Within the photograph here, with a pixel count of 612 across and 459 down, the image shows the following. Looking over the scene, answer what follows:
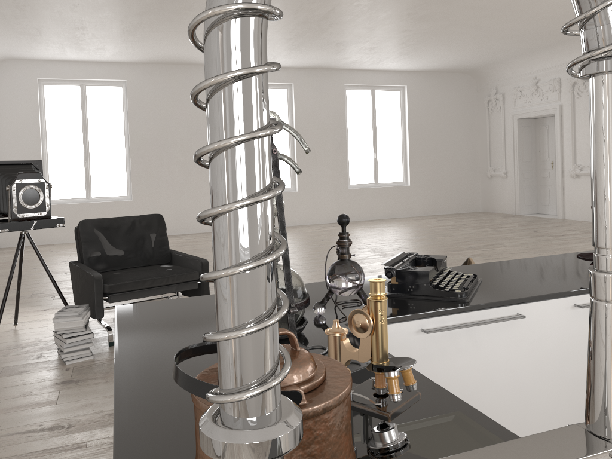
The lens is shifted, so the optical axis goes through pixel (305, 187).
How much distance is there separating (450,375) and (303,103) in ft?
37.8

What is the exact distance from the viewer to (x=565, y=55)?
11631 millimetres

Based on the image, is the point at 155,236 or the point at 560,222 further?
the point at 560,222

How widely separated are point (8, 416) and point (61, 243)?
346 inches

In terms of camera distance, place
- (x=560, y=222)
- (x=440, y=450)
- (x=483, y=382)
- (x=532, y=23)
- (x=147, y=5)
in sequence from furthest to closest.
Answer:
(x=560, y=222)
(x=532, y=23)
(x=147, y=5)
(x=483, y=382)
(x=440, y=450)

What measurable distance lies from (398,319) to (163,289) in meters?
3.19

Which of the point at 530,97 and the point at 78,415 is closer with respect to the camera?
the point at 78,415

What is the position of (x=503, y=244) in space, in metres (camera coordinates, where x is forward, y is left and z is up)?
(8.66, -3.24, -0.93)

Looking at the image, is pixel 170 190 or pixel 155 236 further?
pixel 170 190

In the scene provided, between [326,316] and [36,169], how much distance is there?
404 cm

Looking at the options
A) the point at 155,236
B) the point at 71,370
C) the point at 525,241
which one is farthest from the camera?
the point at 525,241

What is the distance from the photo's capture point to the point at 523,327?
5.75 ft

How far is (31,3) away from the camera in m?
7.41

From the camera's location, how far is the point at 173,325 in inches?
62.5

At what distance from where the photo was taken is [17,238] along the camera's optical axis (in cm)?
1083

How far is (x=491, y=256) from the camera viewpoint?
7.54m

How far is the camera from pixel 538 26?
9752 mm

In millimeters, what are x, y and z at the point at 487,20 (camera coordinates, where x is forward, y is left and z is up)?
(9205, -3160, 2903)

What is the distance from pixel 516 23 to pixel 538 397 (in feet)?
29.5

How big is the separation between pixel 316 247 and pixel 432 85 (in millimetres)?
7038

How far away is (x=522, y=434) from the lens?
1.76m

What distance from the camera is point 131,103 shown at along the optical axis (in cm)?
1154

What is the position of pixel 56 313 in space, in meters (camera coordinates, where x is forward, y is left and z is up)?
(3.87, 1.83, -0.92)
